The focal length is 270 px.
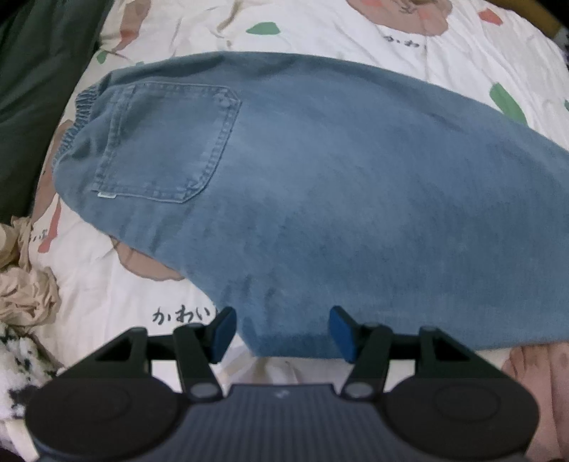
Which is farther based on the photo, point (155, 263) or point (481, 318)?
point (155, 263)

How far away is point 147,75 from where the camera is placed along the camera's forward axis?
0.238m

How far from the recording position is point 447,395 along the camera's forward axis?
0.050 metres

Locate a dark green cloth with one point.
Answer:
[32,89]

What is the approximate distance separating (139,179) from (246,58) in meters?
0.175

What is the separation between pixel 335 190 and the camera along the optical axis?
0.214m

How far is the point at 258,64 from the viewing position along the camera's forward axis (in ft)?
0.754

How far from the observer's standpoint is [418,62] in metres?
0.213

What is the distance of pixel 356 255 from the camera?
0.674 ft

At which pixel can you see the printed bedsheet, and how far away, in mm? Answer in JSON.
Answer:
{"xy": [320, 28], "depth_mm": 247}

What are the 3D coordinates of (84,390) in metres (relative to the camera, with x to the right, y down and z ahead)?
(-0.055, 0.039, 0.048)

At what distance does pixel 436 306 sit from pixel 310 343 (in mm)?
110

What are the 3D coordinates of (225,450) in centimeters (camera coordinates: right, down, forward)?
(-1.2, 4.1, 4.0)

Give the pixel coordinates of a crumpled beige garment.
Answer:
(25, 291)

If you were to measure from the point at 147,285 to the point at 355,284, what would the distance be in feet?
0.677

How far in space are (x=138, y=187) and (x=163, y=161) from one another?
0.038 m

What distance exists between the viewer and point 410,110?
0.206 m

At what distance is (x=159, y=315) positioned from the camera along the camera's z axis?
0.240 meters

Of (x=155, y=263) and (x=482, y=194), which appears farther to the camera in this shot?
(x=155, y=263)
